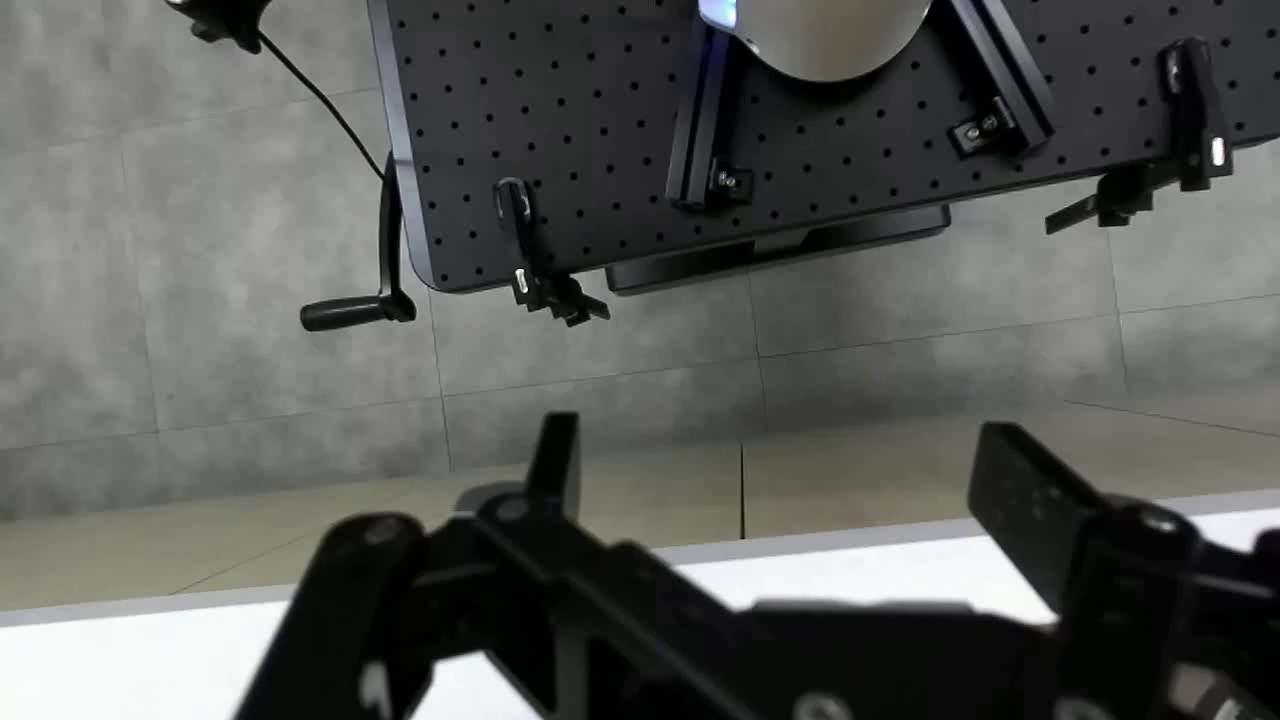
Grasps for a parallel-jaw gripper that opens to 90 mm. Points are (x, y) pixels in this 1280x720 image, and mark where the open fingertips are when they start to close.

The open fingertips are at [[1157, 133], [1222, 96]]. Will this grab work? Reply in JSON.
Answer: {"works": true}

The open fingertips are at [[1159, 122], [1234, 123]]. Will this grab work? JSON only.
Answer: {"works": true}

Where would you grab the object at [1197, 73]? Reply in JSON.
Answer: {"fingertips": [[1156, 124], [1223, 103]]}

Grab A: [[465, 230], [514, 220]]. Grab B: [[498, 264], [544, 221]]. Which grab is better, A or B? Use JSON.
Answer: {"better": "B", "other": "finger_hits_object"}

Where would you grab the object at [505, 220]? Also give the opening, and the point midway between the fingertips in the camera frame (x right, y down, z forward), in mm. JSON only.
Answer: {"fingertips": [[500, 248], [542, 238]], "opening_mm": 37, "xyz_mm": [-102, -100, 610]}

